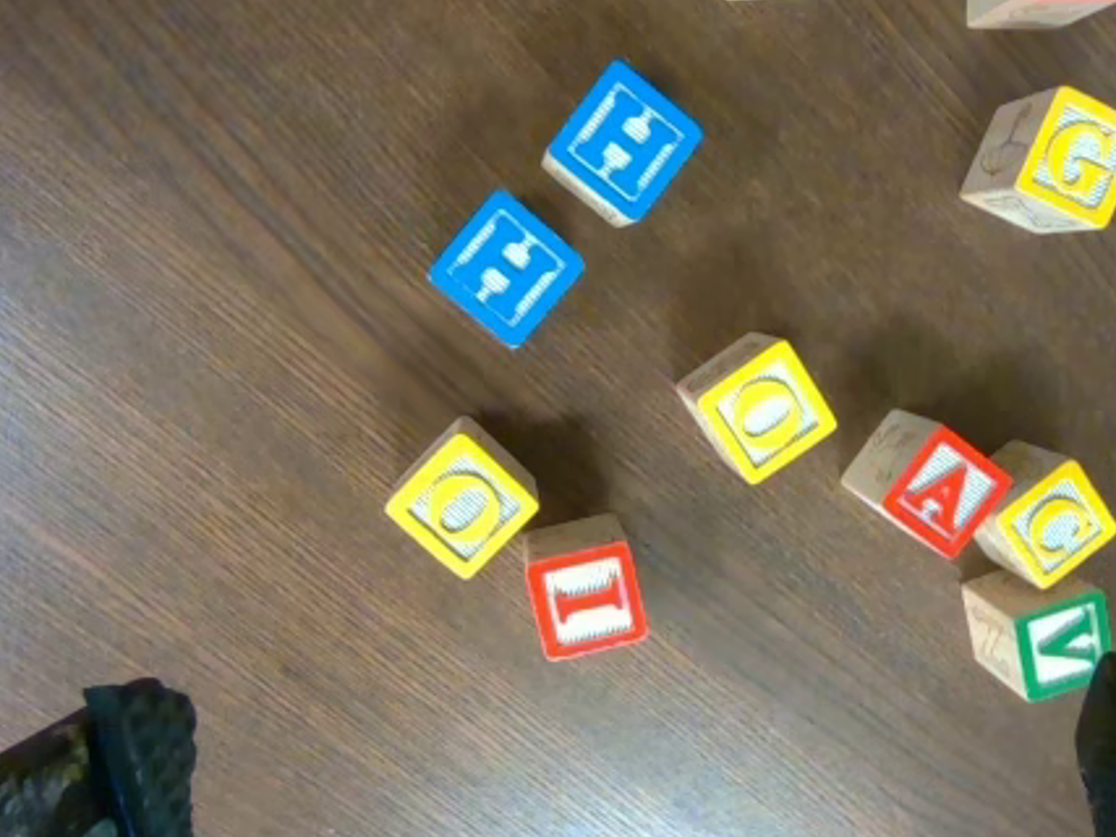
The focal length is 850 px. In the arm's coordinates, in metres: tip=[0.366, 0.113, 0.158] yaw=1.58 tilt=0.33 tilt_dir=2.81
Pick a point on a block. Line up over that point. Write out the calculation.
Block: at (466, 498)
Spot straight below the gripper: (544, 455)
Offset right in the picture ≈ -0.022 m
Offset up in the picture ≈ -0.006 m
Picture right, in the arm's axes = (cos(yaw), sin(yaw)) = (cos(1.58), sin(1.58)) = (-0.009, 1.000)
Picture up, in the arm's axes = (-sin(yaw), cos(yaw)) = (-1.000, -0.009)
Move = offset right × picture right + offset up × picture up = -0.022 × (-0.009, 1.000) + (-0.006) × (-1.000, -0.009) = (0.006, -0.022) m
New position = tip + move = (0.366, 0.113) + (0.006, -0.022) = (0.372, 0.091) m
Length of the move = √(0.006² + (-0.022)²) = 0.023 m
Lined up already (within 0.02 m)? 0.023 ≥ 0.02, so no
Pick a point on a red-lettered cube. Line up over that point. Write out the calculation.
Red-lettered cube: at (584, 576)
Spot straight below the gripper: (544, 455)
Offset right in the picture ≈ 0.010 m
Offset up in the picture ≈ -0.029 m
Picture right, in the arm's axes = (cos(yaw), sin(yaw)) = (cos(1.58), sin(1.58)) = (-0.009, 1.000)
Picture up, in the arm's axes = (-sin(yaw), cos(yaw)) = (-1.000, -0.009)
Move = offset right × picture right + offset up × picture up = 0.010 × (-0.009, 1.000) + (-0.029) × (-1.000, -0.009) = (0.029, 0.010) m
New position = tip + move = (0.366, 0.113) + (0.029, 0.010) = (0.395, 0.123) m
Length of the move = √(0.029² + 0.010²) = 0.031 m
Lined up already (within 0.02 m)? 0.031 ≥ 0.02, so no
